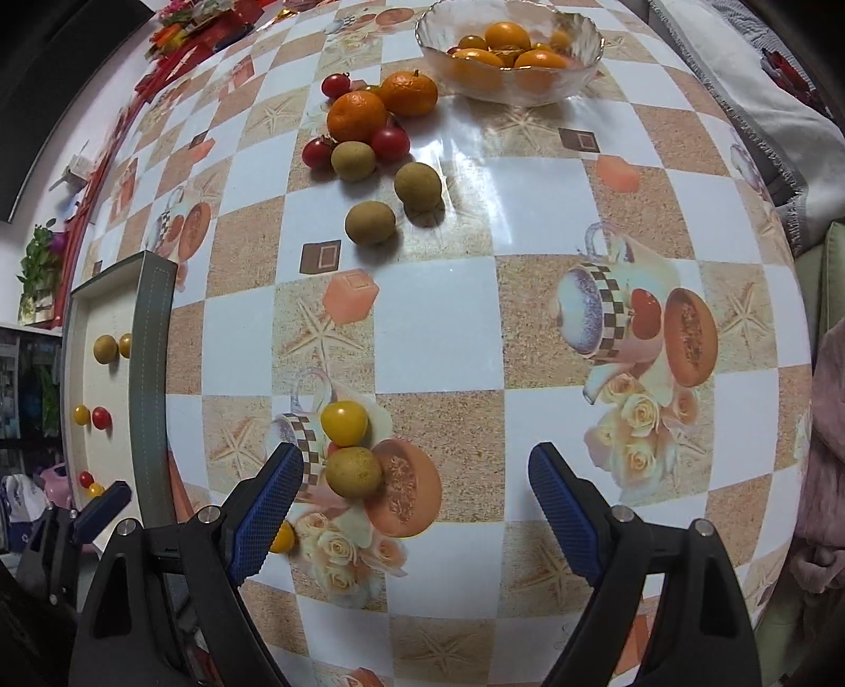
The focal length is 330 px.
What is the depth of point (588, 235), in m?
0.14
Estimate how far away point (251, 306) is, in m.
0.18
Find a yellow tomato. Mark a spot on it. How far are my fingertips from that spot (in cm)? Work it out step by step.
Where the fingertips would meet: pixel (417, 450), depth ≈ 12.9 cm
Yellow tomato: pixel (344, 420), depth ≈ 14.4 cm
Forward = object depth - fingertip depth = 14.4 - 12.9 = 1.5 cm
Right of the fingertips ≈ -3.3 cm
Down from the fingertips ≈ -0.9 cm
Total distance = sqrt(forward^2 + right^2 + down^2) = sqrt(1.5^2 + (-3.3)^2 + (-0.9)^2) = 3.7 cm
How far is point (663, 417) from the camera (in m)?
0.13
